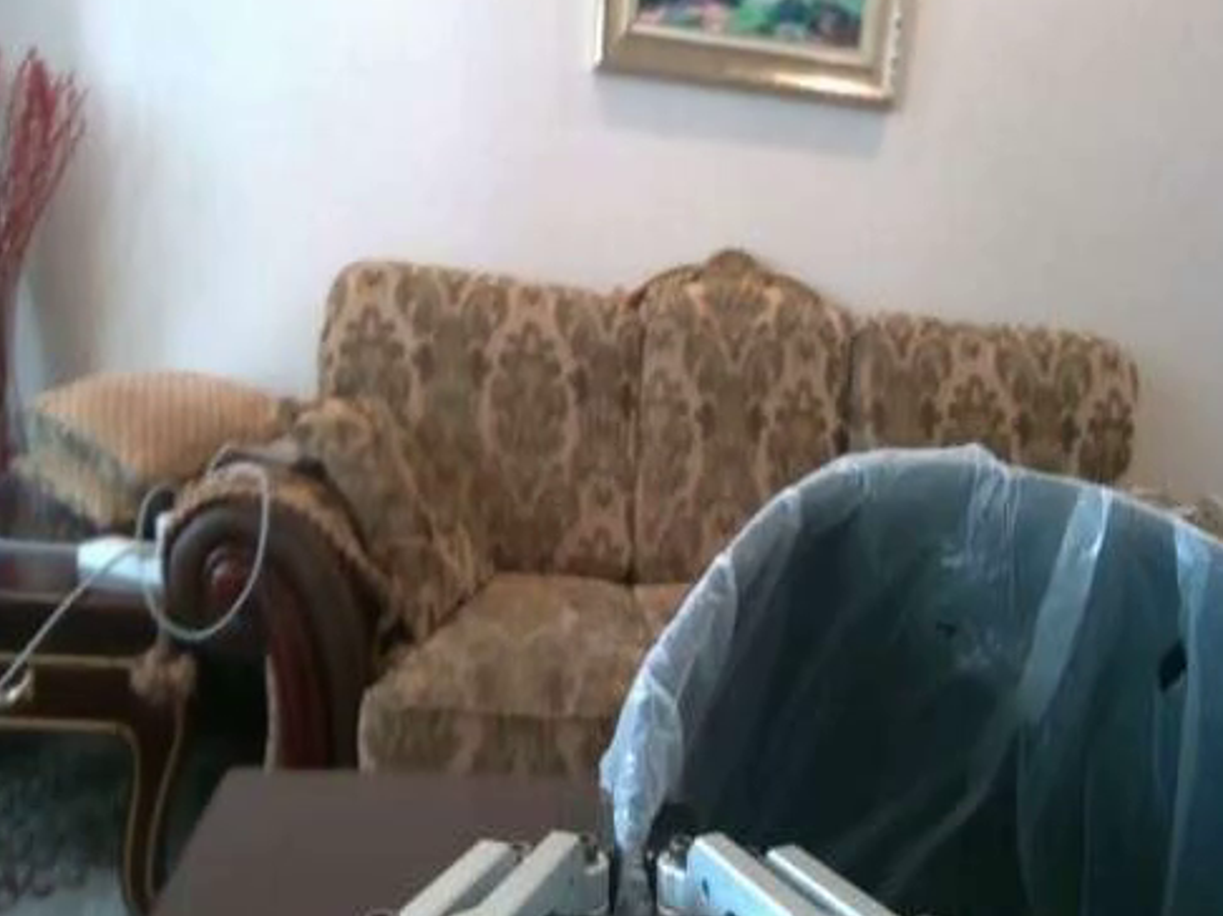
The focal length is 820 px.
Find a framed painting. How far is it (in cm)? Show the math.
Location: (788, 16)
Edges: (601, 11), (903, 23)
Size in pixels = sqrt((903 - 601)**2 + (23 - 11)**2) = 302 px
Physical size ~ 80.1 cm
Depth = focal length * physical size / size in pixels = 820 * 80.1 / 302 = 217.5 cm
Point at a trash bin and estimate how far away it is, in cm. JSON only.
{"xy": [980, 680], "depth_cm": 25.6}
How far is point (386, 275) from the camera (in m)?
1.893
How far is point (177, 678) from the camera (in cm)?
135.9
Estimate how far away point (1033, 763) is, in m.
0.256
